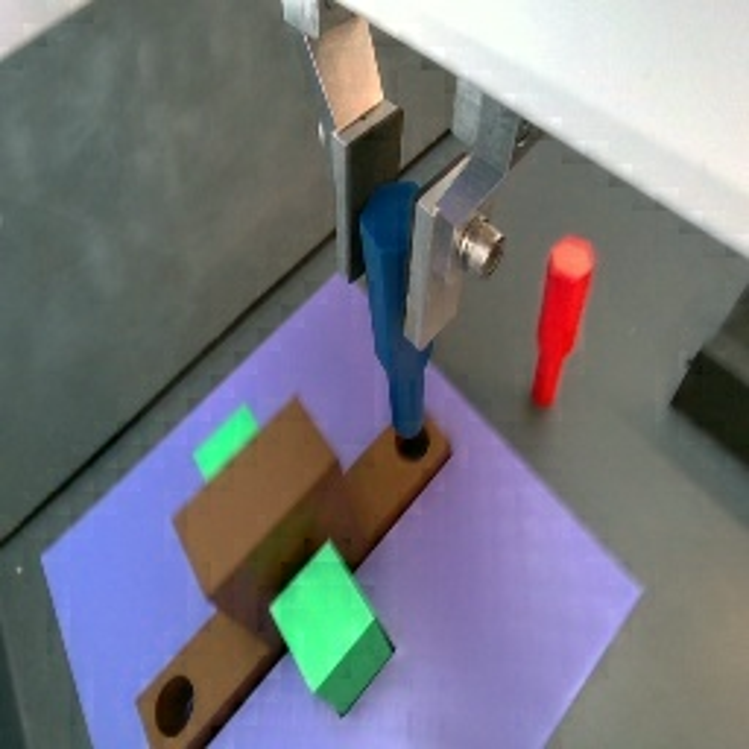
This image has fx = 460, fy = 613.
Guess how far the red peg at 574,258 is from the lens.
24.0 centimetres
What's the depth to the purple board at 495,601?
21.8 centimetres
